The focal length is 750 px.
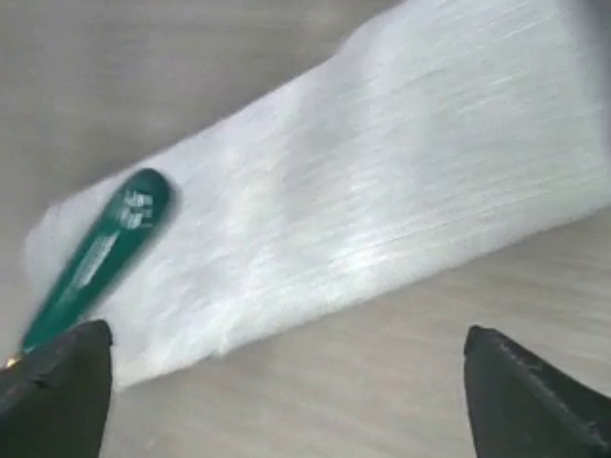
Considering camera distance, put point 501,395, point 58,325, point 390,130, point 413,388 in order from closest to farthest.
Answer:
point 501,395 → point 390,130 → point 413,388 → point 58,325

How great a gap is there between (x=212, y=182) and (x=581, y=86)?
0.462ft

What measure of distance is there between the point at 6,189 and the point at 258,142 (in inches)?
7.95

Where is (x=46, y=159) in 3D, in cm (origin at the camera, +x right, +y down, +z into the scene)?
(-13.3, -3.6, 38.5)

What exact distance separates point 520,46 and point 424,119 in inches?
1.44

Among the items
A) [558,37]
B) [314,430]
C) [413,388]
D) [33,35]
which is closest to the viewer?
[558,37]

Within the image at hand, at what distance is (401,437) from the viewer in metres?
0.283

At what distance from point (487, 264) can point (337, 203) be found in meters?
0.056

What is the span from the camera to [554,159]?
0.696ft

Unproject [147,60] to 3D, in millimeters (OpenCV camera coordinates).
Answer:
(-70, -75, 335)

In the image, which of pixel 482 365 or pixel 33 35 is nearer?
pixel 482 365

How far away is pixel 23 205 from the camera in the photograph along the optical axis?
0.402m

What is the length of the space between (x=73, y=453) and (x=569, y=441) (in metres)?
0.077

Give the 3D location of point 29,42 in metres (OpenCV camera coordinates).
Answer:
(-0.141, -0.095, 0.382)

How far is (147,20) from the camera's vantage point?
0.332 m

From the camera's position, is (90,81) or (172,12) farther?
(90,81)

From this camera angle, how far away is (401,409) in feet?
0.924

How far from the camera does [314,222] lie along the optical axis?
26.1 centimetres

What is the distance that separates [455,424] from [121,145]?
19.7cm

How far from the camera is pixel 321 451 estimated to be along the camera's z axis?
306mm

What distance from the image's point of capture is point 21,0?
0.380m

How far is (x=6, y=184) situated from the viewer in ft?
1.340

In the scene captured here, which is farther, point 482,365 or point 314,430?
point 314,430
